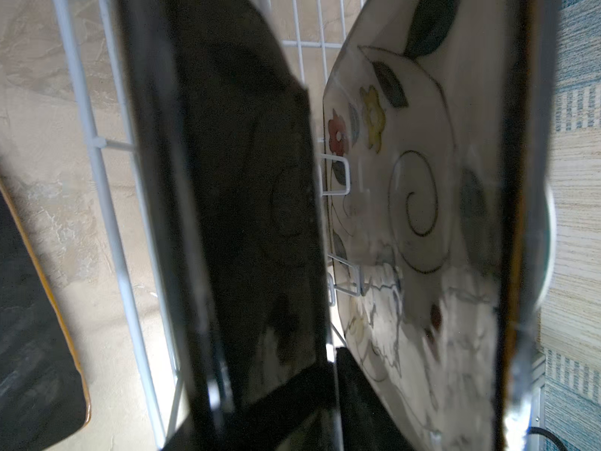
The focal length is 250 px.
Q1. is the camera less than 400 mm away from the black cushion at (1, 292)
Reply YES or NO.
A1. YES

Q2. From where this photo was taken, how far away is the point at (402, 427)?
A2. From where the picture was taken, the point at (402, 427) is about 13.4 cm away.

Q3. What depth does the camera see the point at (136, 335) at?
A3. The camera sees the point at (136, 335) at a depth of 21.6 cm.

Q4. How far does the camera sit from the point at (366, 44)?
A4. The estimated depth of the point at (366, 44) from the camera is 11.3 cm.

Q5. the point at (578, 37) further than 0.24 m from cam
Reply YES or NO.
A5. YES

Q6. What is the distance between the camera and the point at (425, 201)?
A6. The depth of the point at (425, 201) is 9.5 cm.

